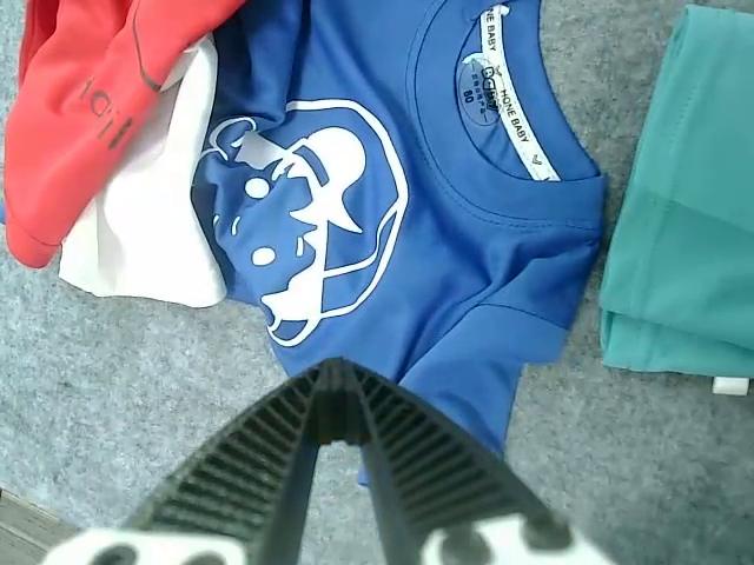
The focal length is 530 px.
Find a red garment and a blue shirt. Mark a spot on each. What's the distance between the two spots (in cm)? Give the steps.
Red garment: pixel (98, 58), depth: about 26.3 cm
Blue shirt: pixel (370, 205), depth: about 25.7 cm
Difference in the image plane: about 15.3 cm
Depth difference = 26.3 - 25.7 = 0.6 cm
Straight-line distance = sqrt(difference in the image plane^2 + depth difference^2) = sqrt(15.3^2 + 0.6^2) = 15.3 cm
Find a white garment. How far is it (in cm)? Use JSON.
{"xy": [137, 244], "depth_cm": 27.1}
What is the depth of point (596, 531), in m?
0.26
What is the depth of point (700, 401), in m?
0.25
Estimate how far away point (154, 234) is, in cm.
26.1
